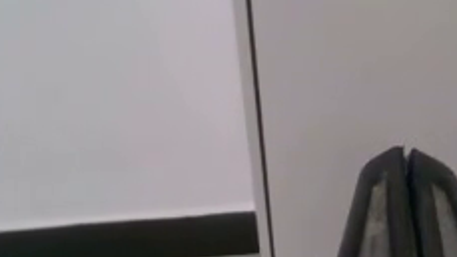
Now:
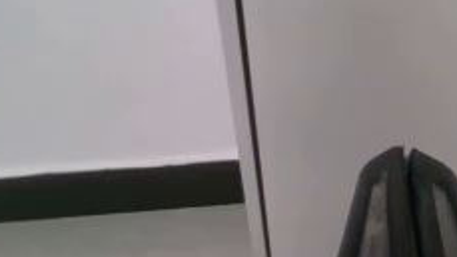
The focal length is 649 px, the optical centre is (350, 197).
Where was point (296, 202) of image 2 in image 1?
[298, 204]
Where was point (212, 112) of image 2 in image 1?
[227, 166]
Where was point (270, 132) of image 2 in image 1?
[278, 142]
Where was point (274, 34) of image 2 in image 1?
[281, 64]
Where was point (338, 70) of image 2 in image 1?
[328, 92]
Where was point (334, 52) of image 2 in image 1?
[324, 78]
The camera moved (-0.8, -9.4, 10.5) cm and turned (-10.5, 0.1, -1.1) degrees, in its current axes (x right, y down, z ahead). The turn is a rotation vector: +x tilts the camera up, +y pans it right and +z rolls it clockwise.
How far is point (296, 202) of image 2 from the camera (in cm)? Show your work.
Same point in image 1: (298, 204)
Lens distortion: small
Without the rotation = (298, 204) rotated by (10.5, -0.1, 1.1) degrees = (297, 83)
Disparity in y = 83 − 202 = -119 px
Pixels from centre = 83 − 197 = -114 px
Depth = (focal length × move down − pixels from centre × move ahead) / disparity = (649 × (-9.4) − (-114) × 10.5) / (-119) = (-6100.6 − (-1197)) / (-119) = -4903.6 / (-119) = 41.2 cm
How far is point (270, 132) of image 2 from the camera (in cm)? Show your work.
Same point in image 1: (278, 142)
Lens distortion: small
Without the rotation = (278, 142) rotated by (10.5, -0.1, 1.1) degrees = (277, 17)
Disparity in y = 17 − 132 = -115 px
Pixels from centre = 17 − 197 = -180 px
Depth = (focal length × move down − pixels from centre × move ahead) / disparity = (649 × (-9.4) − (-180) × 10.5) / (-115) = (-6100.6 − (-1890)) / (-115) = -4210.6 / (-115) = 36.6 cm
